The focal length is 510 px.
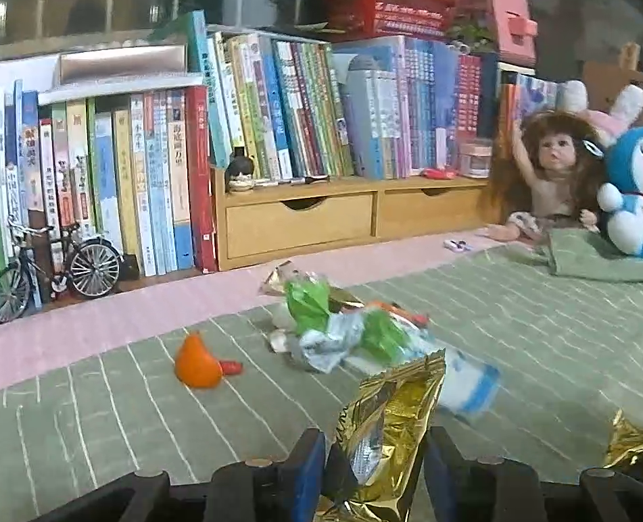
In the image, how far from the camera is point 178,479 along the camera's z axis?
271mm

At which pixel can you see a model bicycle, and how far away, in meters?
(57, 271), 0.534 meters

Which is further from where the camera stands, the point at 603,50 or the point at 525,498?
the point at 603,50

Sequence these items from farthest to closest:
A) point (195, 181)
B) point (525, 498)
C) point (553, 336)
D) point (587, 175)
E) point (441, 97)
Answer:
1. point (441, 97)
2. point (587, 175)
3. point (195, 181)
4. point (553, 336)
5. point (525, 498)

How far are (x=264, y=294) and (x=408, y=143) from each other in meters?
0.370

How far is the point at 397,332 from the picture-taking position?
0.383 meters

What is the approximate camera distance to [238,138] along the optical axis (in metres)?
0.673

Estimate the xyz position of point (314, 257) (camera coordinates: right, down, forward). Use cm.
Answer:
(-1.0, -0.5, 66.7)

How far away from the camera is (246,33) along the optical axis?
0.639 meters

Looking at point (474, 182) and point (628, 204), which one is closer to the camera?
point (628, 204)

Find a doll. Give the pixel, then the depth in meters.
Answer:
(550, 177), 0.757 meters

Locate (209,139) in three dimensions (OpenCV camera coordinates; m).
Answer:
(-0.144, -0.158, 0.630)

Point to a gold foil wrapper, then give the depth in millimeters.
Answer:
(388, 440), 136 millimeters

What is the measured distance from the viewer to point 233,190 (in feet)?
2.085

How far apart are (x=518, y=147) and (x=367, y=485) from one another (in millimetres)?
774

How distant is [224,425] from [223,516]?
0.852 ft

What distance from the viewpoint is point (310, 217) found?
69.4 centimetres

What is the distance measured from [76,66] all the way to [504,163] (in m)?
0.677

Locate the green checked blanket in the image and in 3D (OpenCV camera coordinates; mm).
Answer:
(550, 339), at (219, 72, 447)

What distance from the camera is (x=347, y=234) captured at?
2.403 ft

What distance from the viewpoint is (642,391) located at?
0.354 m
